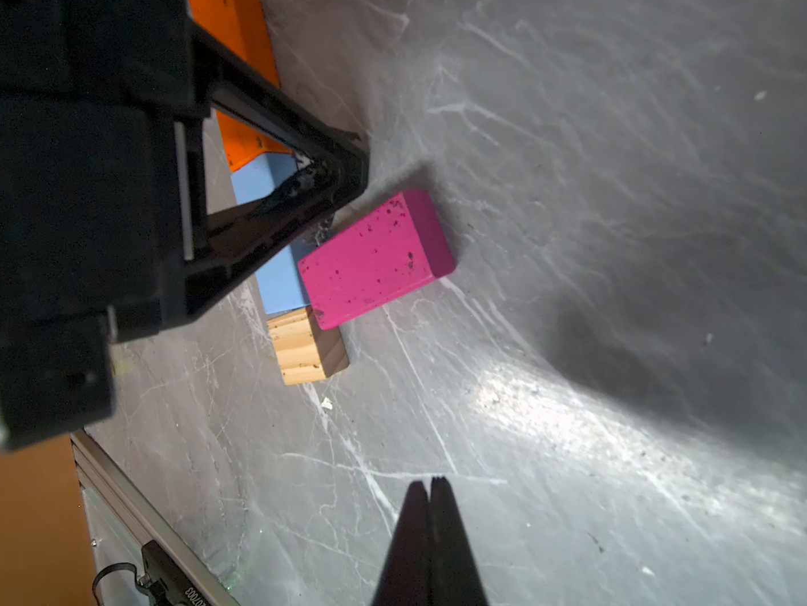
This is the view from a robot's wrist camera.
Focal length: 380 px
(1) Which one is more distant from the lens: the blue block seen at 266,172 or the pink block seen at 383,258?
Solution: The blue block is further away.
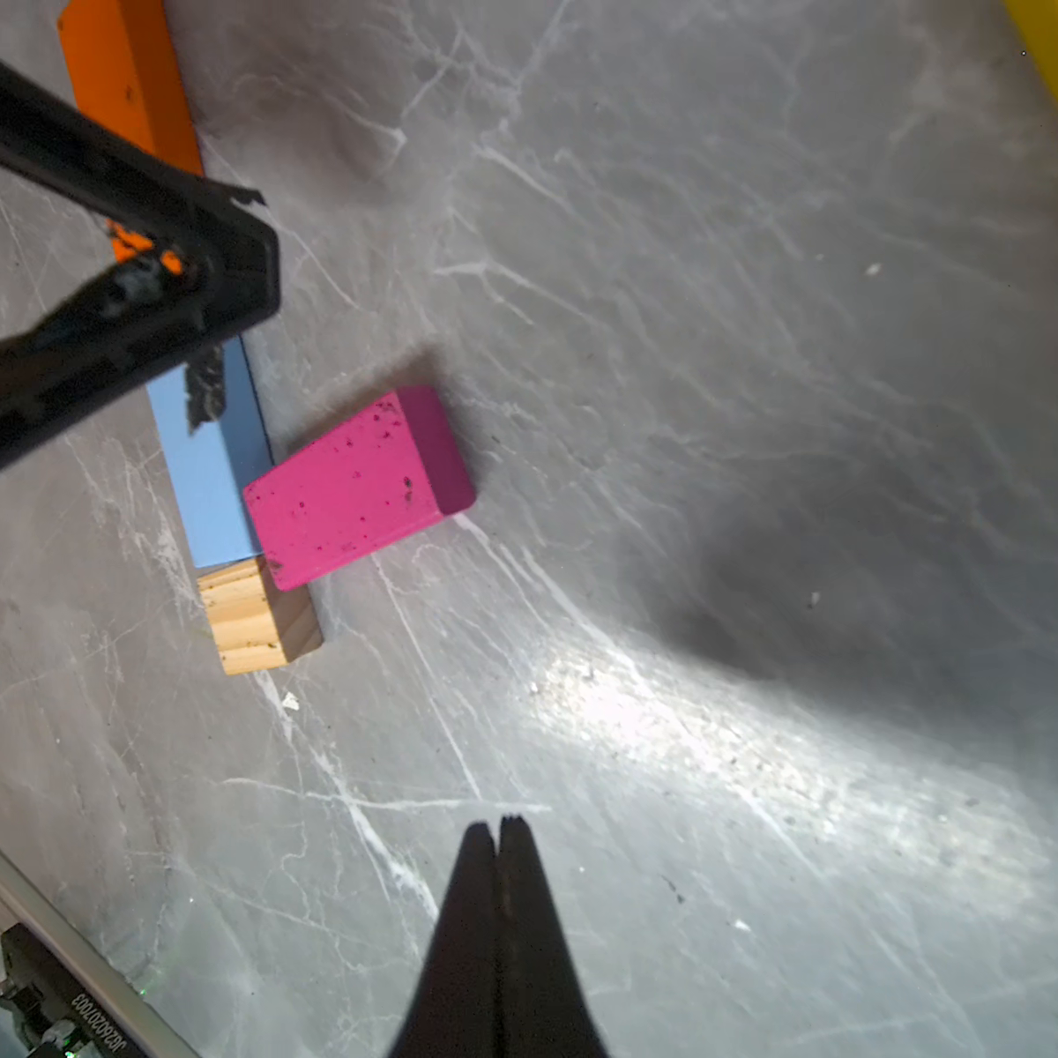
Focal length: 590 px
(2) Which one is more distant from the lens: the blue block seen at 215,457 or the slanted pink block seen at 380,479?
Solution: The blue block is further away.
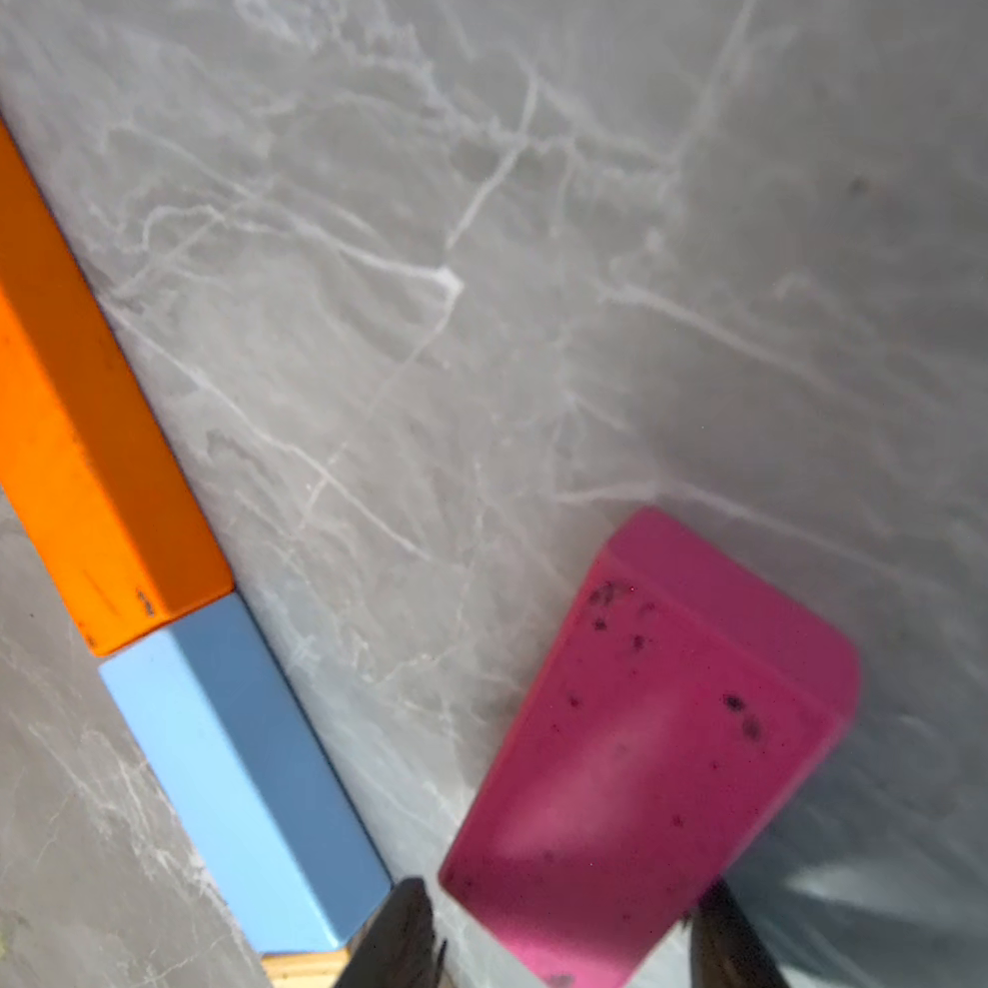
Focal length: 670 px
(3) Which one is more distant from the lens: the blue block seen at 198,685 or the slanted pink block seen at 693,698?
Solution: The blue block is further away.
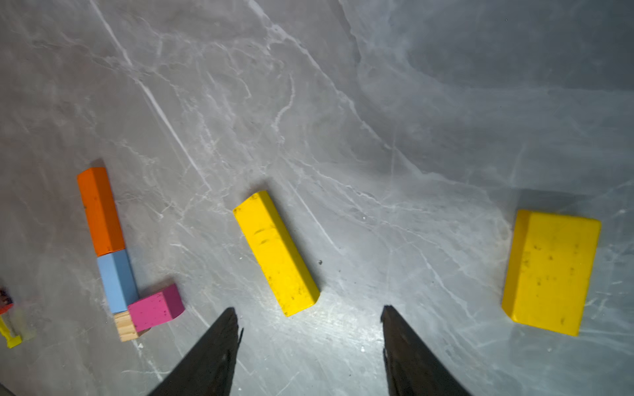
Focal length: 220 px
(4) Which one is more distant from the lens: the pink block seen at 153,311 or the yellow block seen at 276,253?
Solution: The pink block is further away.
